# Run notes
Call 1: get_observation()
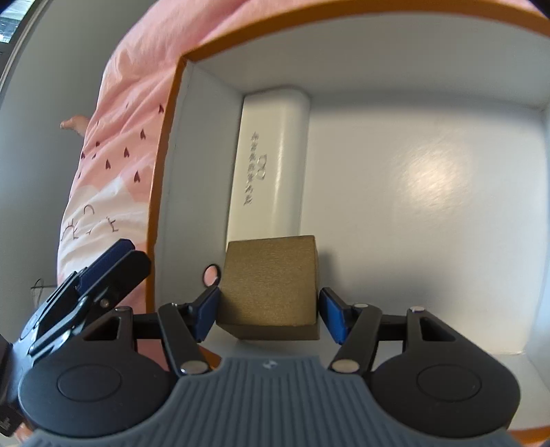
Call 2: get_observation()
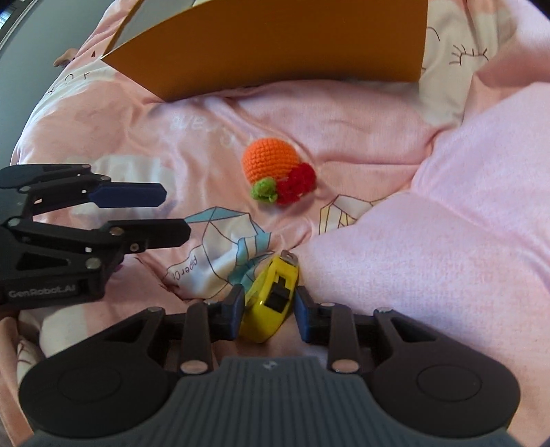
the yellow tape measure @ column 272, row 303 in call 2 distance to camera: 12 cm
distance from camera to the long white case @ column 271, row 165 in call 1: 21 cm
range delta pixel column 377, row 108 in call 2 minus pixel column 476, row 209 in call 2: 6 cm
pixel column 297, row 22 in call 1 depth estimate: 12 cm
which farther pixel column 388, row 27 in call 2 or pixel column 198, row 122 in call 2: pixel column 198, row 122 in call 2
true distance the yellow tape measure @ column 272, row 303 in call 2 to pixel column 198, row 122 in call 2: 19 cm
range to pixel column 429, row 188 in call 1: 17 cm
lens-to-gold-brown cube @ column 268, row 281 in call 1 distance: 13 cm
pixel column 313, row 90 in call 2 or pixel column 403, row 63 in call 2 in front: pixel column 403, row 63 in call 2
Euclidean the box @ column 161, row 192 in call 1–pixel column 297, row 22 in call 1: 15 cm
